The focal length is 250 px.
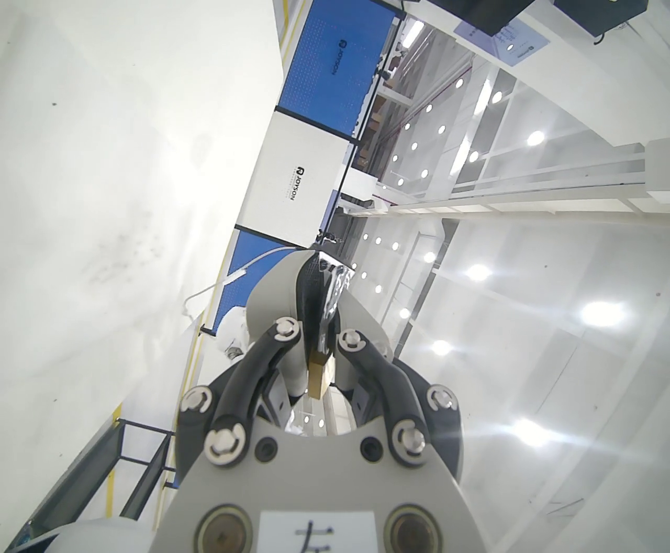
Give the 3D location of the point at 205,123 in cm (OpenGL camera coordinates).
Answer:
(-13.8, 17.6, -27.9)

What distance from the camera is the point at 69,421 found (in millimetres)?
228

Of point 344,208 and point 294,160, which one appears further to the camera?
point 344,208

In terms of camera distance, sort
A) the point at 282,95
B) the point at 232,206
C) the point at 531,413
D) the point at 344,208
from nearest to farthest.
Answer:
the point at 232,206 < the point at 282,95 < the point at 531,413 < the point at 344,208

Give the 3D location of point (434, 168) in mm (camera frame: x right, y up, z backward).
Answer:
(2346, 2323, -5331)

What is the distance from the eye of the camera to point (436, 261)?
17.215ft

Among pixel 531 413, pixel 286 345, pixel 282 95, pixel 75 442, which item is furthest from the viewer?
pixel 531 413

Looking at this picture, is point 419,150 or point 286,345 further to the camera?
point 419,150

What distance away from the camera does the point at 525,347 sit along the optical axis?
11.759ft

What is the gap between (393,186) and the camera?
6399mm

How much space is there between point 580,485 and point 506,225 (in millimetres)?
3788

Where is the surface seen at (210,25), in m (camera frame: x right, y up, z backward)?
(-0.105, 0.228, -0.210)

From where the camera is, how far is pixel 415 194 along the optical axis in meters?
5.714

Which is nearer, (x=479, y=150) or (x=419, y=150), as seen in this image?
(x=479, y=150)

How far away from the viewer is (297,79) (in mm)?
2602

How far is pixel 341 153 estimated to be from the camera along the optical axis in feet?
9.258

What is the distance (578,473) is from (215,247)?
192.03 inches

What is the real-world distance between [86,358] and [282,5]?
2926mm

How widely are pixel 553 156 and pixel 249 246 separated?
4477 millimetres

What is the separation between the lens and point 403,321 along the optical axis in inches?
221.76

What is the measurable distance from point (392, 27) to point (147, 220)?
3.548m

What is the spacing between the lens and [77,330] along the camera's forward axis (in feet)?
0.648

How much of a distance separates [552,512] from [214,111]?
209.09 inches
